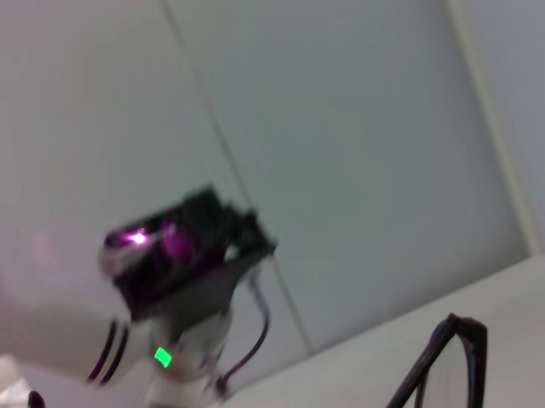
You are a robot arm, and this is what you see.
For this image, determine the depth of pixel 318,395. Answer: 68 cm
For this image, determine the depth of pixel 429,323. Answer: 76 cm
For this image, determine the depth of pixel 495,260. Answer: 83 cm
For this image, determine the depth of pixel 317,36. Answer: 73 cm
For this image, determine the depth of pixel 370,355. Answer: 74 cm
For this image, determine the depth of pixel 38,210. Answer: 69 cm
